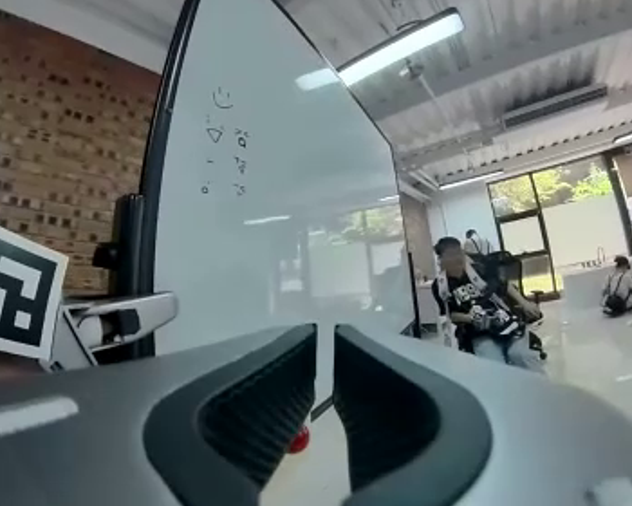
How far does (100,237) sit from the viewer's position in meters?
1.14

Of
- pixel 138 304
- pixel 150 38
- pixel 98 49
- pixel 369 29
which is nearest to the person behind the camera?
pixel 138 304

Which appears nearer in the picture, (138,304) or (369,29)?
(138,304)

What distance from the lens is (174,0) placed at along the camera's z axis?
1132 mm

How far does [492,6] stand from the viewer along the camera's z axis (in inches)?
45.96

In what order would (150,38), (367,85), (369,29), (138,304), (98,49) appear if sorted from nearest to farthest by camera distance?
(138,304) → (98,49) → (150,38) → (369,29) → (367,85)

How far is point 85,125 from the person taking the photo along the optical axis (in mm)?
1050

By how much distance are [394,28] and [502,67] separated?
3.370 ft

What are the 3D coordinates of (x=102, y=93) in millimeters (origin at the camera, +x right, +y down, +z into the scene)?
(-1168, -785, 1093)

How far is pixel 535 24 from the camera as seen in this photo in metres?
1.23

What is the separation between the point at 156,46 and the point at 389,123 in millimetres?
2355

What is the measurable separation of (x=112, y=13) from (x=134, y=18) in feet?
0.50

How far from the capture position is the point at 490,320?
4.496ft

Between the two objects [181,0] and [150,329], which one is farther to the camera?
[181,0]

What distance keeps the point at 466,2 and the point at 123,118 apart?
2280 mm

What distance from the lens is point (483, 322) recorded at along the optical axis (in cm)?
138.0

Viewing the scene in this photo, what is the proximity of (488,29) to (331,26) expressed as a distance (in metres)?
1.22

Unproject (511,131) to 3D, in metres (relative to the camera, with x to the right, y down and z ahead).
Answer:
(2.133, -1.243, 2.335)

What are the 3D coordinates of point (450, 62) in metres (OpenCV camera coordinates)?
(1.130, -1.557, 1.763)

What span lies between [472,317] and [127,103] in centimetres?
226.4

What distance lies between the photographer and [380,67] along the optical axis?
1.43 meters

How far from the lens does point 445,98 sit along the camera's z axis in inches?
80.34

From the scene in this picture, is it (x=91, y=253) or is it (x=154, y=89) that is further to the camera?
(x=154, y=89)
